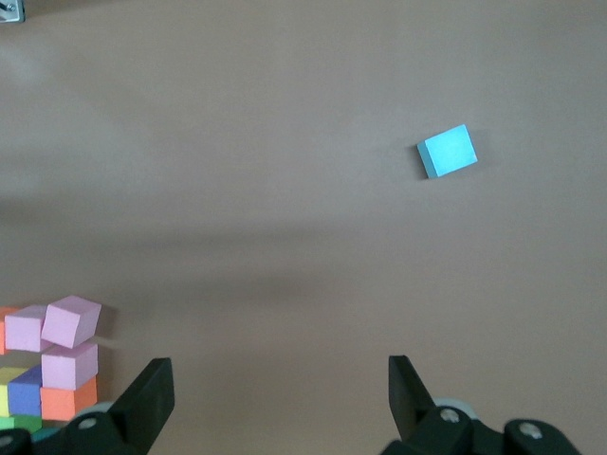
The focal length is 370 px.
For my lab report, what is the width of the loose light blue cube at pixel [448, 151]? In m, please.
0.075

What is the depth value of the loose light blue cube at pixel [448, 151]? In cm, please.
53.9

